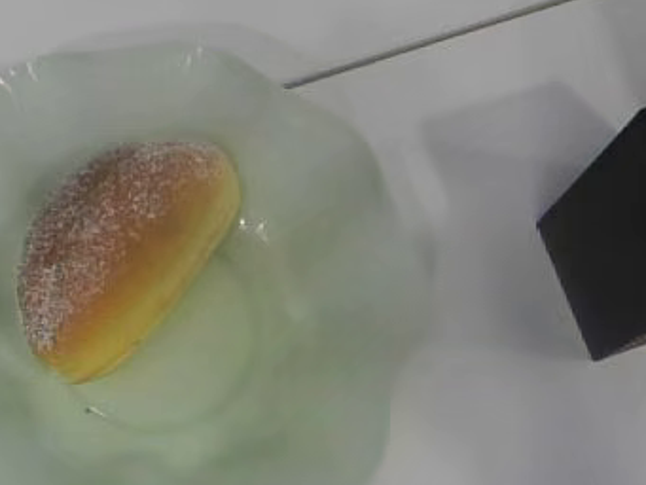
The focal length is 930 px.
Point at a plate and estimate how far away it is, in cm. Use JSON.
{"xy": [245, 419], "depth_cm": 40.9}
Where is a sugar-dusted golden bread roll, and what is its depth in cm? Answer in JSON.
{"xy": [131, 226], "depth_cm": 35.8}
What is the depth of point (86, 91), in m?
0.39
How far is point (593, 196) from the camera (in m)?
0.38
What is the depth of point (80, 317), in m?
0.36
